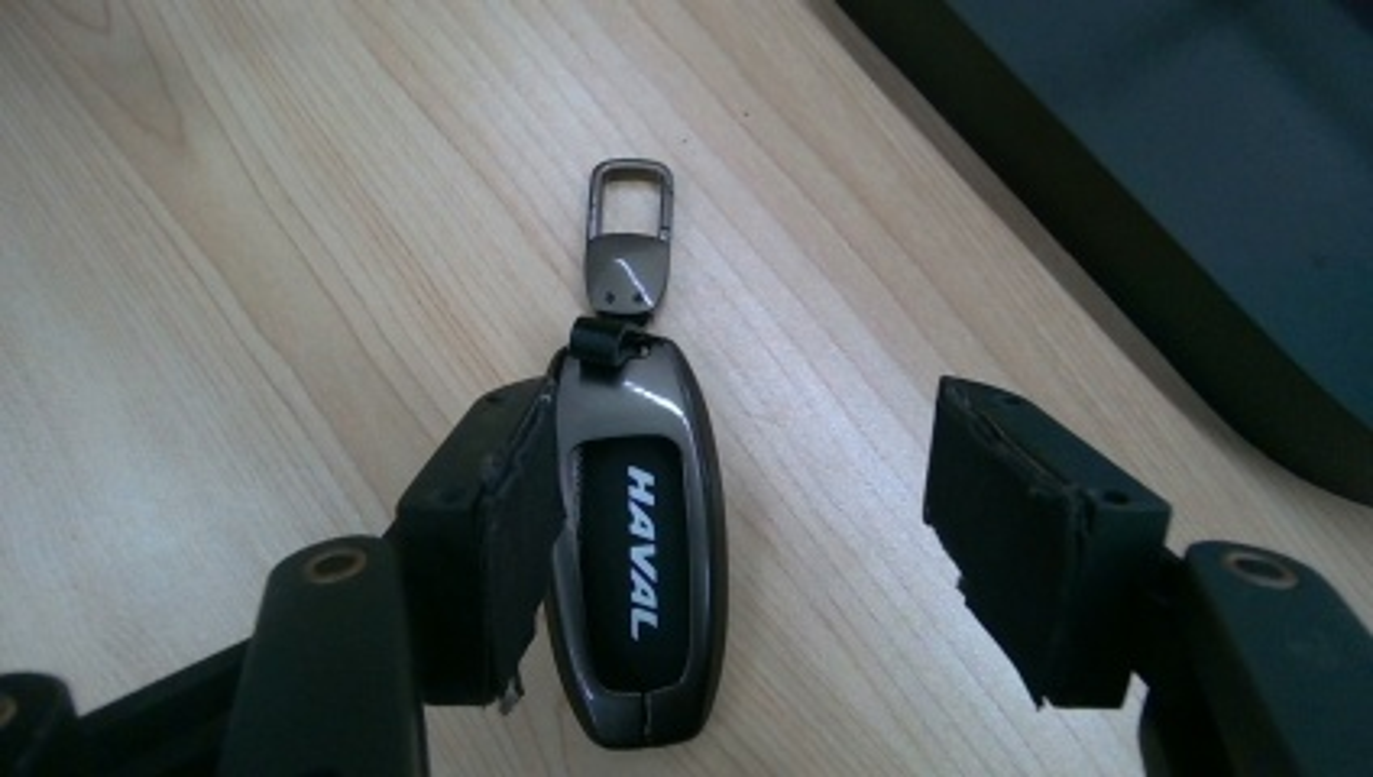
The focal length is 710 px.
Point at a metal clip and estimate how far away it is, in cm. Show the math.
Location: (626, 254)
Edges: (587, 239), (668, 239)
Size in pixels = 668 − 587 = 81 px
Real size ≈ 2.0 cm
Distance from the camera = focal length × real size ÷ size in pixels = 710 × 2.0 ÷ 81 = 17.5 cm
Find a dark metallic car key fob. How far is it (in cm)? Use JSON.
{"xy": [636, 597], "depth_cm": 14.9}
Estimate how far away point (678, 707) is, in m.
0.148
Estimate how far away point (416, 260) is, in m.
0.179
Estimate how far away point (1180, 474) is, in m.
0.175
